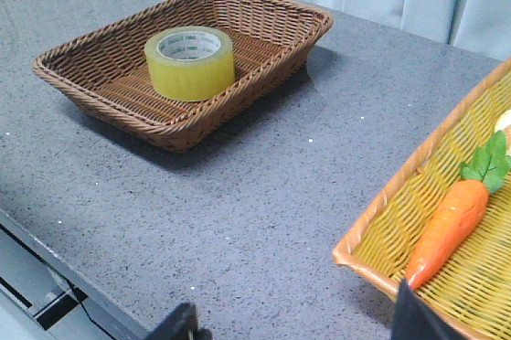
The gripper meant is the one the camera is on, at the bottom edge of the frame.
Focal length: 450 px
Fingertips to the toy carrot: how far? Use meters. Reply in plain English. Estimated at 0.331 m.
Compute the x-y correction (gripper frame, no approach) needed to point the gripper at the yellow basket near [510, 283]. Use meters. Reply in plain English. It's 0.186 m right and 0.128 m down in the gripper's frame.
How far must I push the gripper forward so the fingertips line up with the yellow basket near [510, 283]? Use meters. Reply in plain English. About 0.249 m along the axis.
